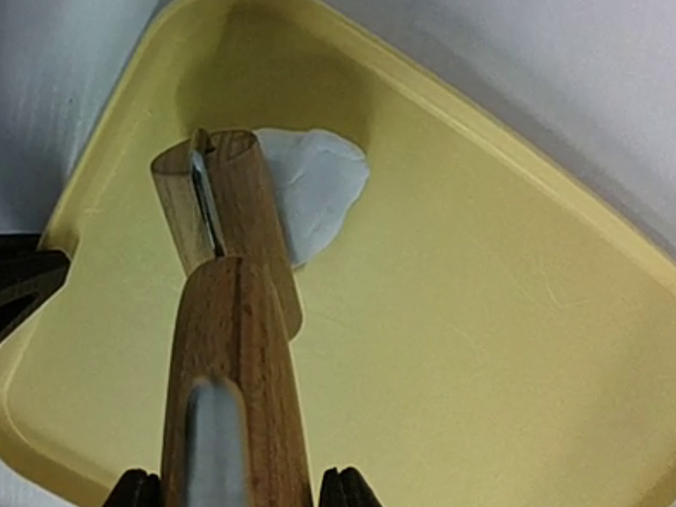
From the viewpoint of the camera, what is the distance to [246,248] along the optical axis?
139mm

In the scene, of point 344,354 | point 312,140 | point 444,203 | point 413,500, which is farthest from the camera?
point 413,500

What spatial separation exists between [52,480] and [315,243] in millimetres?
162

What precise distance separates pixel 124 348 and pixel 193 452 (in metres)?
0.14

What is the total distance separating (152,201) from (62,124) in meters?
0.04

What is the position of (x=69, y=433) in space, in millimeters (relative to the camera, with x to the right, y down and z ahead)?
(-107, 77, 219)

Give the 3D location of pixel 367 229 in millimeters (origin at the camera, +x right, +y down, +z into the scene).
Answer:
(9, -8, 190)

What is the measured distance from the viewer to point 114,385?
20.9 cm

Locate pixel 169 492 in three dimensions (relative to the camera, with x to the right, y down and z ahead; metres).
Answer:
(-0.023, 0.034, 0.077)

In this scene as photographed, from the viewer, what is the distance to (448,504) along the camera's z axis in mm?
249

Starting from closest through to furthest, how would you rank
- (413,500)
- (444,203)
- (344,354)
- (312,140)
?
(312,140) → (444,203) → (344,354) → (413,500)

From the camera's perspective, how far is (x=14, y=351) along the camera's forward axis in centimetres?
19.9

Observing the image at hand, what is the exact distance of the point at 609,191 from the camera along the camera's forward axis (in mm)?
194

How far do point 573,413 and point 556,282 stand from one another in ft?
0.22

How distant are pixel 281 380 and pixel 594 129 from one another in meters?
0.14

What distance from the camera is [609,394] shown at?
0.23 m

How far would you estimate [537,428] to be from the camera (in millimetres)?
234

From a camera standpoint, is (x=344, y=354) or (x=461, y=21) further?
(x=344, y=354)

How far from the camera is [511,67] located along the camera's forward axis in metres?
0.17

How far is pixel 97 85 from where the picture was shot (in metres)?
0.17

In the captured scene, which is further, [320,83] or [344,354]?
[344,354]

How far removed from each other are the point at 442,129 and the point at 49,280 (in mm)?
132
